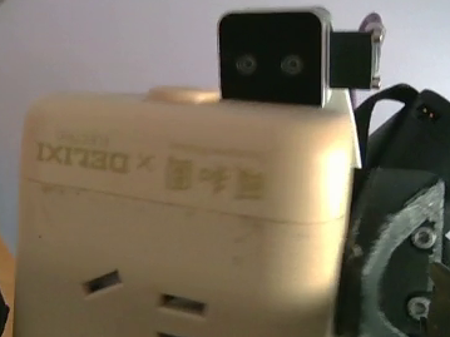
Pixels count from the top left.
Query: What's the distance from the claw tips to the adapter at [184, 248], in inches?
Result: 0.7 in
